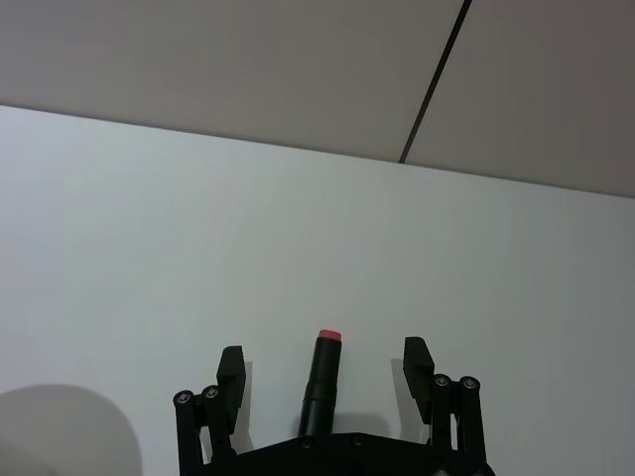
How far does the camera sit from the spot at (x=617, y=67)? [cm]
approximately 29.7 cm
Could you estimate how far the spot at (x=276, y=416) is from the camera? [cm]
approximately 24.3 cm
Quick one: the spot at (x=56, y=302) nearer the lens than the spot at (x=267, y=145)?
yes
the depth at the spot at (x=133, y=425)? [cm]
approximately 22.3 cm
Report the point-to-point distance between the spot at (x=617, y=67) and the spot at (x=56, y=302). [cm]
approximately 43.8 cm
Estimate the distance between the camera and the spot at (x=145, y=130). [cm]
approximately 33.3 cm
